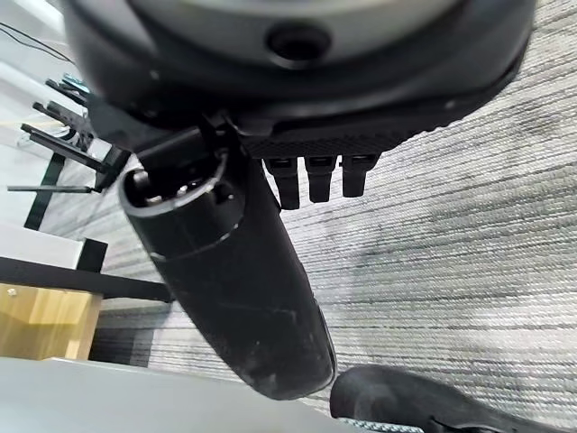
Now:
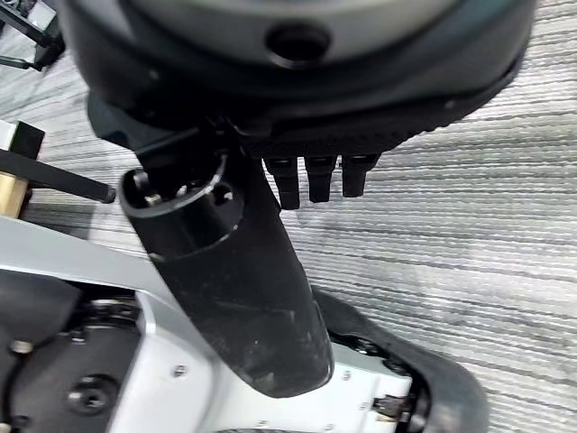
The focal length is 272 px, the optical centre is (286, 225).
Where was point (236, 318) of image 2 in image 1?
on the gripper
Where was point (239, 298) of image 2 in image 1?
on the gripper
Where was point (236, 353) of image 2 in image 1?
on the gripper
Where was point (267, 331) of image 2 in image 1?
on the gripper
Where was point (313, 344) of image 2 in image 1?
on the gripper
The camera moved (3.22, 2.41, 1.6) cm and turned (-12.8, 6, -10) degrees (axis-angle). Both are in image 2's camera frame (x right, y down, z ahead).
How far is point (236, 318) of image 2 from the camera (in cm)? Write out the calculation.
Match in image 1: it moves with the camera, so can't triangulate
Depth by eye ~ 8.0 cm
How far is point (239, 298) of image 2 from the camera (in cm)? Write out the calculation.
Match in image 1: it moves with the camera, so can't triangulate
Depth by eye ~ 7.6 cm
